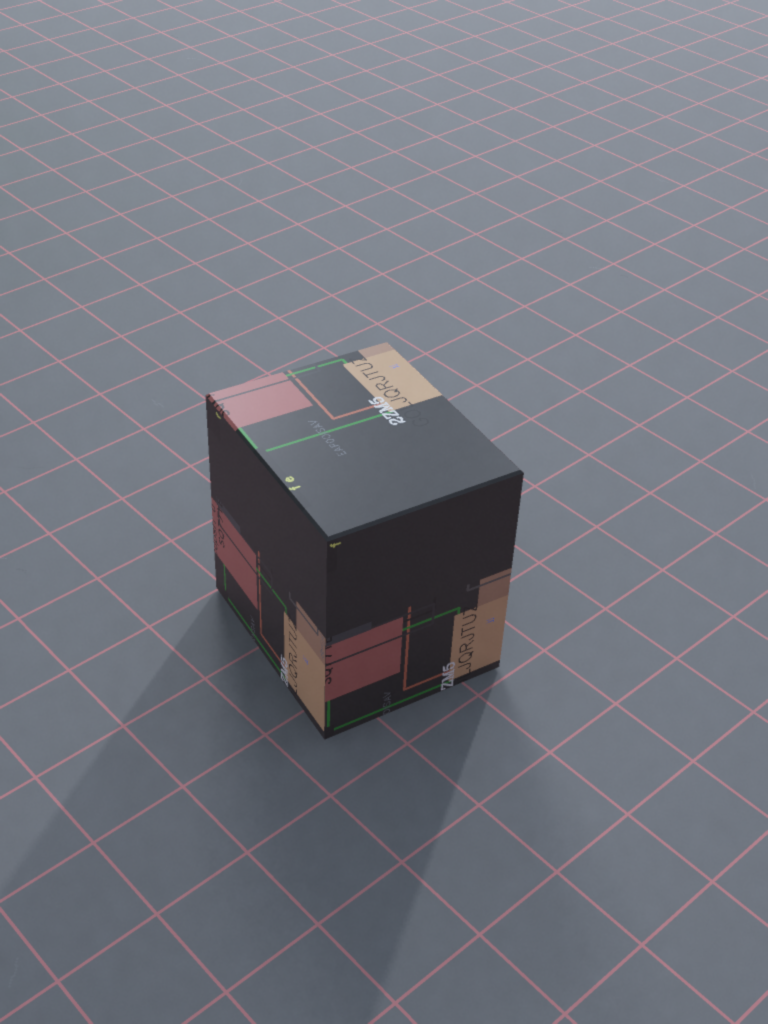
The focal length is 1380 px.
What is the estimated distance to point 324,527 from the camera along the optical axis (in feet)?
1.109

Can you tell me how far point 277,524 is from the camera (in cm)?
36.2

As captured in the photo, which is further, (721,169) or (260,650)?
(721,169)

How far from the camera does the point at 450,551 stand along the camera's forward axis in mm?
362

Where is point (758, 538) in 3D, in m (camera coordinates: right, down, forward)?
(0.124, 0.009, 0.456)

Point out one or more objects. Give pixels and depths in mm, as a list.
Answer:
- box (361,533): 340 mm

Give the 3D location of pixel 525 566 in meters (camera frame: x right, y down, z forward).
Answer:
(0.045, 0.017, 0.441)

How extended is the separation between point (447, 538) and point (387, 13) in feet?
1.803

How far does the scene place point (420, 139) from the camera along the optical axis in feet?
2.244

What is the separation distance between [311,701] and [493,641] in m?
0.056

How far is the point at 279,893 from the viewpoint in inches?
13.52

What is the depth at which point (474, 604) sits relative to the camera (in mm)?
381

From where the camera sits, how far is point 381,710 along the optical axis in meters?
0.387

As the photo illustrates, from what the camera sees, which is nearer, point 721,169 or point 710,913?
point 710,913

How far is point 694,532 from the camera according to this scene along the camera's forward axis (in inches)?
18.00

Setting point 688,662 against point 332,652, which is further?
point 688,662

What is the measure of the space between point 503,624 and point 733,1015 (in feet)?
0.398

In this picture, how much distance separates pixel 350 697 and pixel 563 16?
0.578 metres
